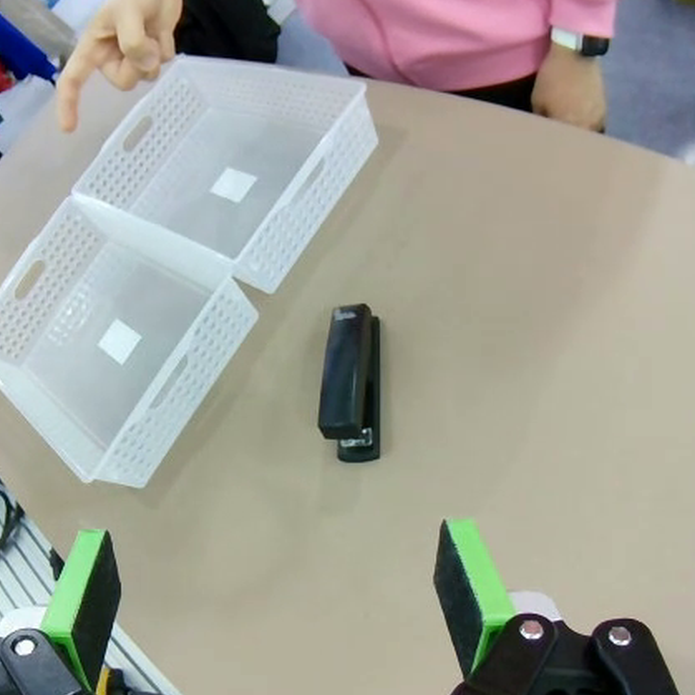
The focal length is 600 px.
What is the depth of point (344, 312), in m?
0.463
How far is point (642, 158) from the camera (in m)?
0.427
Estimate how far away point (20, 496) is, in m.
0.601
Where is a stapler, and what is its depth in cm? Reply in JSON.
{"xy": [350, 382], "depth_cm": 42.1}
